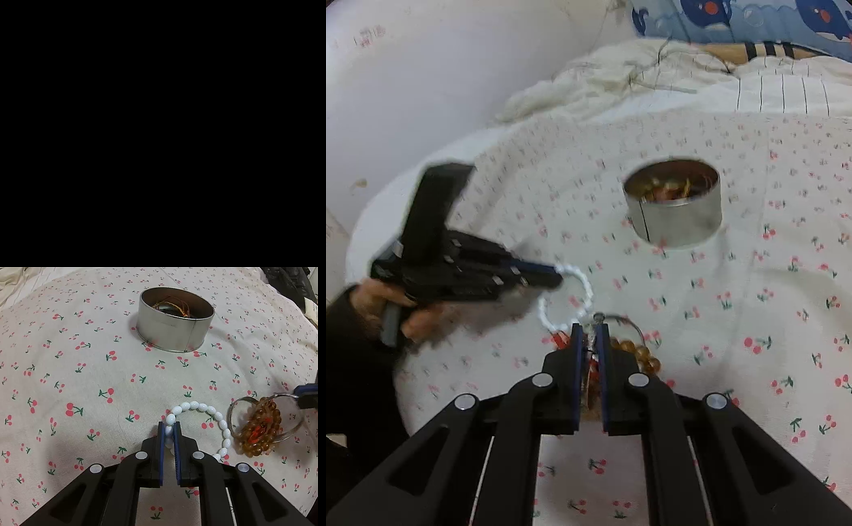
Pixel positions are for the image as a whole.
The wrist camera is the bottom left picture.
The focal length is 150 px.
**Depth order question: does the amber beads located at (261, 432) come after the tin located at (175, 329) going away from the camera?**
no

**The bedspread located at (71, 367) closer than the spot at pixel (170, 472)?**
no

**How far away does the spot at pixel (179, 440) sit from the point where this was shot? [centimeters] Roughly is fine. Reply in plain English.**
The range from the camera to the spot at pixel (179, 440) is 10 centimeters.

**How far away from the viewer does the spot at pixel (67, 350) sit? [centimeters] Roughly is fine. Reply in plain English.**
In camera coordinates, the spot at pixel (67, 350) has a depth of 15 centimeters.

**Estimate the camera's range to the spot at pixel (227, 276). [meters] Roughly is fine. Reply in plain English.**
Looking through the camera, the spot at pixel (227, 276) is about 0.32 meters away.

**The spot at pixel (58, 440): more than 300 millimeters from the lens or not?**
no

